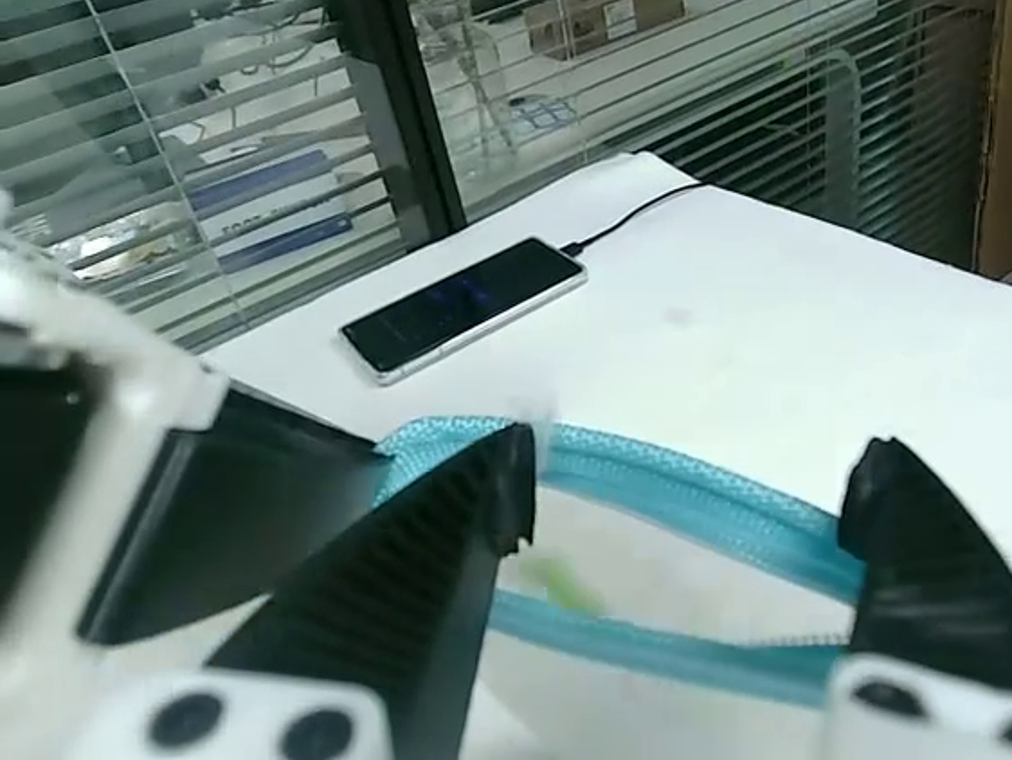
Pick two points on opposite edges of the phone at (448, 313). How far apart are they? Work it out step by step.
Real size ≈ 17.3 cm
Edges: (360, 358), (568, 254)
Size in the image = sqrt((568 - 360)^2 + (358 - 254)^2) = 233 px
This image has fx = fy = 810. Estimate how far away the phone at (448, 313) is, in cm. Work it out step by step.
Distance from the camera = focal length * real size / size in the image = 810 * 17.3 / 233 = 60.1 cm
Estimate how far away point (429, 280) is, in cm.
63.2
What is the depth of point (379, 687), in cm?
8.1
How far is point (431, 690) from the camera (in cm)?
8.8
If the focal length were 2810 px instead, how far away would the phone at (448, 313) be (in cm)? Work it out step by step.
Distance from the camera = focal length * real size / size in the image = 2810 * 17.3 / 233 = 208.6 cm
